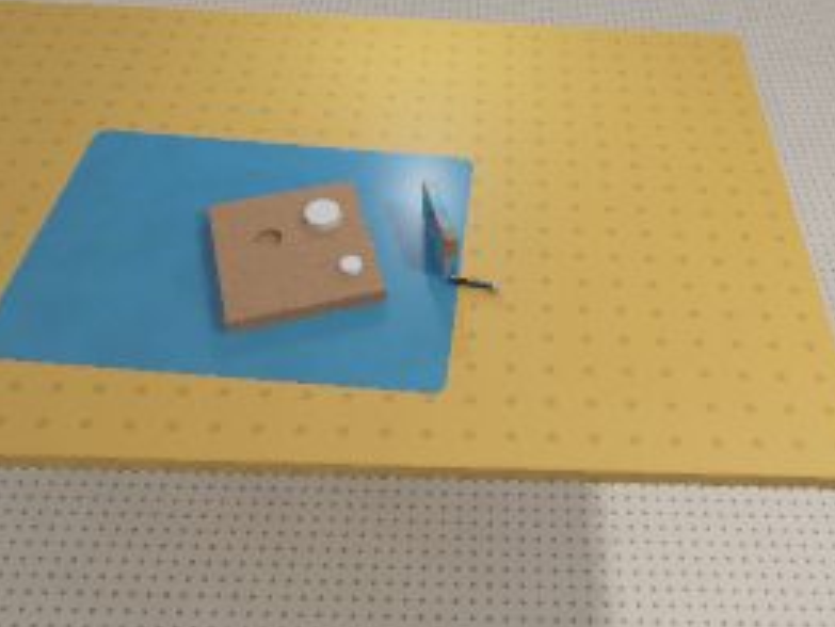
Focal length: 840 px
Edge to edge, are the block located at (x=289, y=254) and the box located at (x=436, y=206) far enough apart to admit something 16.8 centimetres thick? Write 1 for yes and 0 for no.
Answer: 0
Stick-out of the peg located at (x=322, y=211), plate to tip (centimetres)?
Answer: about 1.2 centimetres
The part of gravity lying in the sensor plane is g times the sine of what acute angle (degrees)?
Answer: about 39 degrees
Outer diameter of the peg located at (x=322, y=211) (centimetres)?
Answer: about 4.4 centimetres
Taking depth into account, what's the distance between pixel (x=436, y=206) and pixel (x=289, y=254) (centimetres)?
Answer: about 19.3 centimetres
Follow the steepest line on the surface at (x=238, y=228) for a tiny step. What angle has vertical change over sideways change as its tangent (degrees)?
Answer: about 1 degree
